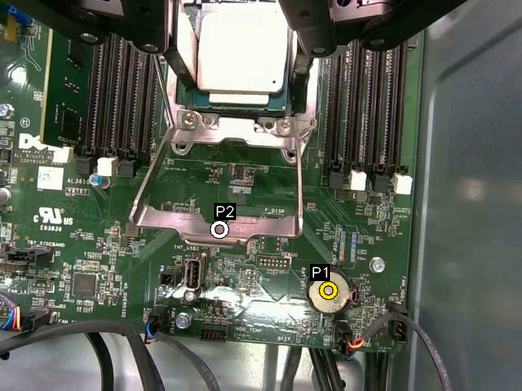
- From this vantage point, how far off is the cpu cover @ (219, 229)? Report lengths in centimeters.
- approximately 11.0 centimetres
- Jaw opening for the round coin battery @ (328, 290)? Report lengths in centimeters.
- approximately 2.2 centimetres
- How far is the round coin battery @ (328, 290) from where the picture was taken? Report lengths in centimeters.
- approximately 15.5 centimetres
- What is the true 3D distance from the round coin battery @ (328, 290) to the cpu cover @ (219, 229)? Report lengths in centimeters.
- approximately 7.4 centimetres
